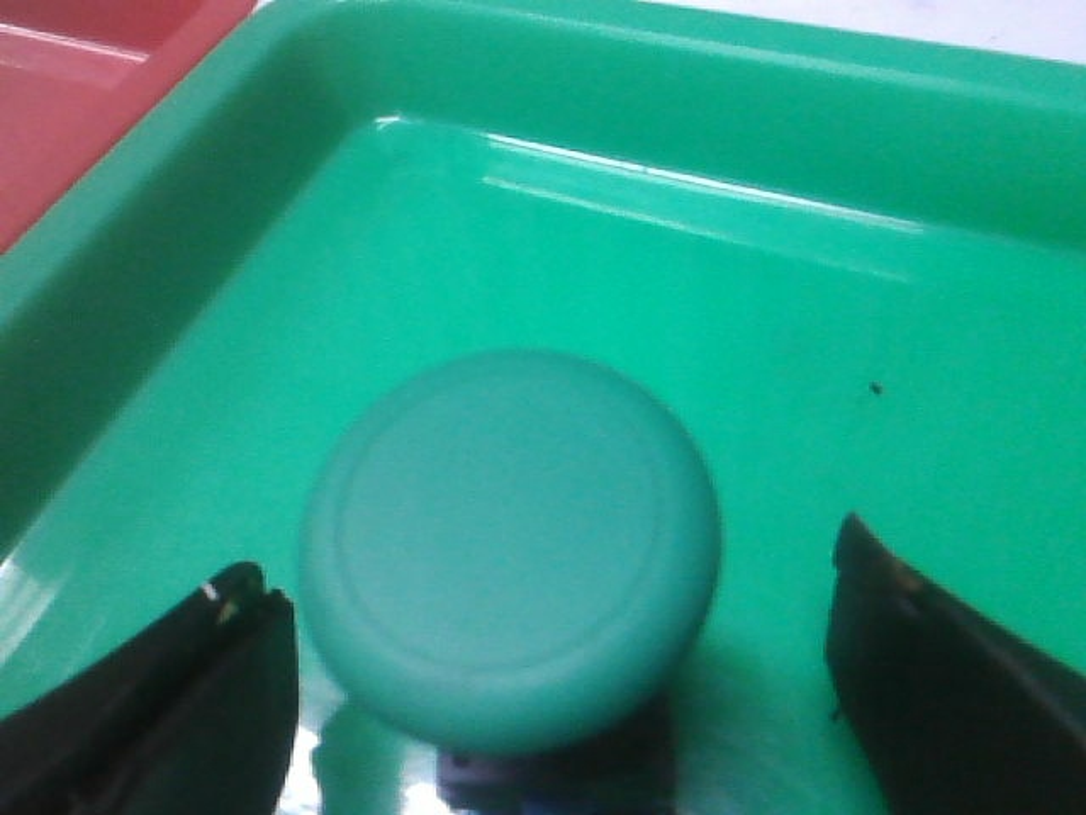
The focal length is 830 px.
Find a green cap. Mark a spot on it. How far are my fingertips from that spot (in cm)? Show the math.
Where the fingertips would meet: pixel (559, 617), depth: about 11.7 cm
Green cap: pixel (508, 544), depth: about 7.2 cm
Ahead = object depth - fingertip depth = 7.2 - 11.7 = -4.5 cm
Right of the fingertips: about -0.6 cm
Down from the fingertips: about -1.9 cm
Straight-line distance = sqrt(ahead^2 + right^2 + down^2) = sqrt((-4.5)^2 + (-0.6)^2 + (-1.9)^2) = 4.9 cm
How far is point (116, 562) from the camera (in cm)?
15.5
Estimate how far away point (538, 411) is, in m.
0.080
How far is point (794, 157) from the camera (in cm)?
18.7
